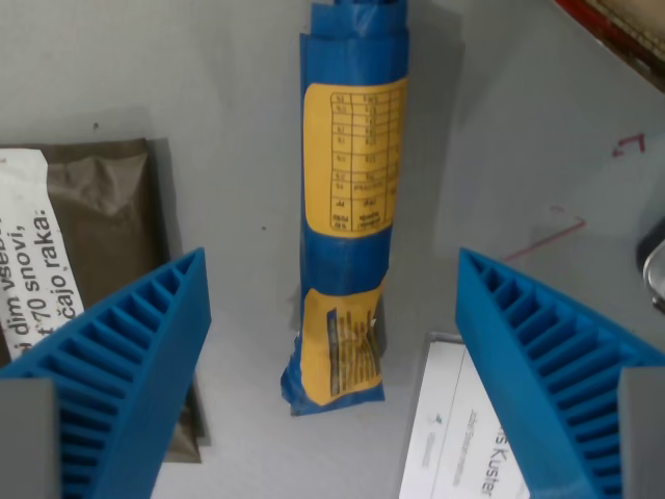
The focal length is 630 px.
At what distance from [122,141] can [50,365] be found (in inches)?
5.52

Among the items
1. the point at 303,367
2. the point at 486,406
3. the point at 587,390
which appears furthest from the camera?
the point at 486,406

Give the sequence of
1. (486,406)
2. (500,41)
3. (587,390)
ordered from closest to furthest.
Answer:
(587,390)
(500,41)
(486,406)

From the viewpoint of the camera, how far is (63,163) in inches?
9.17

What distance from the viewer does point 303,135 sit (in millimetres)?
209

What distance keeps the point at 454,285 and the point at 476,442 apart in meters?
0.077

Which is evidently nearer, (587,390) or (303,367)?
(587,390)

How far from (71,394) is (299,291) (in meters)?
0.159

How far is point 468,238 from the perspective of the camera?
24.4 centimetres

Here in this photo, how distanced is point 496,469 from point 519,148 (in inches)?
5.75

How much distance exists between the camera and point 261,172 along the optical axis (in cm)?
23.7

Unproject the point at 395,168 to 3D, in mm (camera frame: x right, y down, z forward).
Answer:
(20, -29, 207)

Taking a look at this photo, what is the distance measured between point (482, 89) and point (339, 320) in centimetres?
9.6

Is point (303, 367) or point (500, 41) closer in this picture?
point (500, 41)

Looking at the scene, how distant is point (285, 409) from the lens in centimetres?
27.8

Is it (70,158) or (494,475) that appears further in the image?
(494,475)

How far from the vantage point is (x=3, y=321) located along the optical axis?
261 mm

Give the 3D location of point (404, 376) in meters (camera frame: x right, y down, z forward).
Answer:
(0.029, 0.052, 0.270)

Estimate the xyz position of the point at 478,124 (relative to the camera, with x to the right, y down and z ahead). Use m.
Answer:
(0.051, -0.047, 0.226)

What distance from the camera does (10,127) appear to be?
0.768 ft

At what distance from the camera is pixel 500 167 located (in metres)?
0.232

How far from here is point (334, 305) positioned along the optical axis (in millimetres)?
221

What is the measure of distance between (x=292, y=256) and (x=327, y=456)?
100 mm
